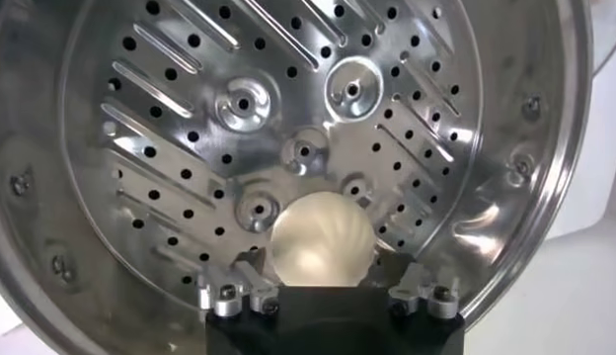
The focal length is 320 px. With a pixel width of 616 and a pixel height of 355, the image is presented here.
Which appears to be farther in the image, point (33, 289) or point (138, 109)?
point (138, 109)

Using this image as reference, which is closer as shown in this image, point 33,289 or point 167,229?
point 33,289

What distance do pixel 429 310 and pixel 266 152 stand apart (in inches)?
5.11

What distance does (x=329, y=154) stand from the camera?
8.71 inches

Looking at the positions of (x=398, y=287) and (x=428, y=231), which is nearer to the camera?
(x=398, y=287)

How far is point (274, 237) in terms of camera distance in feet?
0.775

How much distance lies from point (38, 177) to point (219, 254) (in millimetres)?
116

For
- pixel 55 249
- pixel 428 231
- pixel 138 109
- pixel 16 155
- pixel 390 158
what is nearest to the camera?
pixel 16 155

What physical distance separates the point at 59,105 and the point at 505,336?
0.503 m

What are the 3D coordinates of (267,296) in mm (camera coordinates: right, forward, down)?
(-18, 145, 53)

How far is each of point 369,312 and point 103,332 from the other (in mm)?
134

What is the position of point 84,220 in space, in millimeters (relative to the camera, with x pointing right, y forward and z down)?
(-128, 184, 24)

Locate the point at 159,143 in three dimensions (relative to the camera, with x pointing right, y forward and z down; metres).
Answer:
(-0.088, 0.192, -0.020)

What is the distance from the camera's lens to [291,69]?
7.76 inches

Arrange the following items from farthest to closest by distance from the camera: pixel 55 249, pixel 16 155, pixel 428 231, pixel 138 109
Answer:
pixel 428 231, pixel 138 109, pixel 55 249, pixel 16 155

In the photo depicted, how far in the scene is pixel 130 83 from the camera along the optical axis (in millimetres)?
177

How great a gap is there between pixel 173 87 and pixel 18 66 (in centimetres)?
6.8

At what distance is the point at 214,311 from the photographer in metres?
0.141

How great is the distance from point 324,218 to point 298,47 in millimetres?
114

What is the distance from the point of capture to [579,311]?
41.8 cm

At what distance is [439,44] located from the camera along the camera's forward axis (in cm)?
21.7

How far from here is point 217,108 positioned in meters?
0.194

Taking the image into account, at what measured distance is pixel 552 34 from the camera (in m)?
0.172
